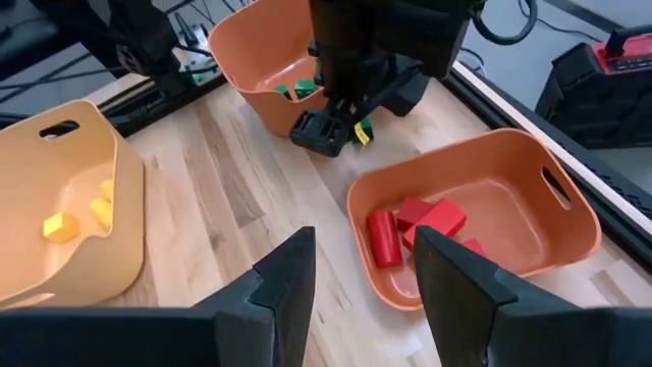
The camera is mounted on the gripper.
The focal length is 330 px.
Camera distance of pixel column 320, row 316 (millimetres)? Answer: 370 mm
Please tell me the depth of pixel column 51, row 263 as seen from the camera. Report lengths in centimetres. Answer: 48.5 cm
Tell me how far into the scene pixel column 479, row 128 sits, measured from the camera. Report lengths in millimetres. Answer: 440 mm
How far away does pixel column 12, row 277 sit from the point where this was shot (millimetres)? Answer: 447 mm
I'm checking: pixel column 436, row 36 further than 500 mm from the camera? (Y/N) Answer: N
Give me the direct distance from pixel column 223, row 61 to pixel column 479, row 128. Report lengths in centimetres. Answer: 36.8 cm
